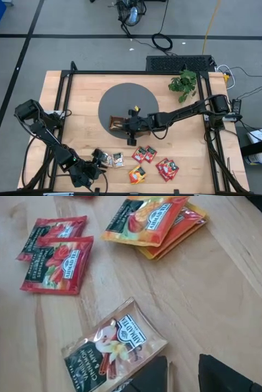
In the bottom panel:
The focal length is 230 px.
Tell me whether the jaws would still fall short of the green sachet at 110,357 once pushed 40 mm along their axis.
Yes
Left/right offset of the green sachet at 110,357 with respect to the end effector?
Left: 47 mm
